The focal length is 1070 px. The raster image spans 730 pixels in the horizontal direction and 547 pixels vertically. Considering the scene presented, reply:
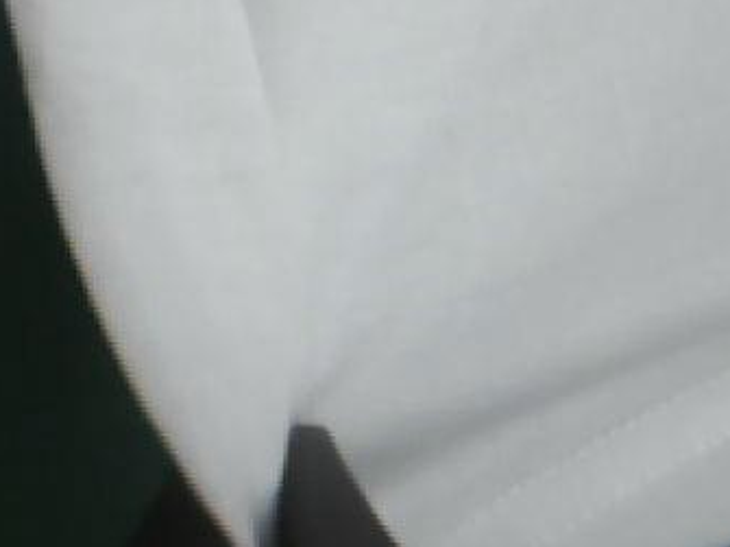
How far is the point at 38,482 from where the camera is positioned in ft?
0.748

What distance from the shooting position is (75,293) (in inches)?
8.73

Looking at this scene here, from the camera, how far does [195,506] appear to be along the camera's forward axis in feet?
0.315

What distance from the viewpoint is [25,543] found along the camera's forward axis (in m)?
0.230

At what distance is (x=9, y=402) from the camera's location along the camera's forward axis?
223 millimetres

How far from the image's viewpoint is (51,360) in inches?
8.79

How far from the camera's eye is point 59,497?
23.0 centimetres
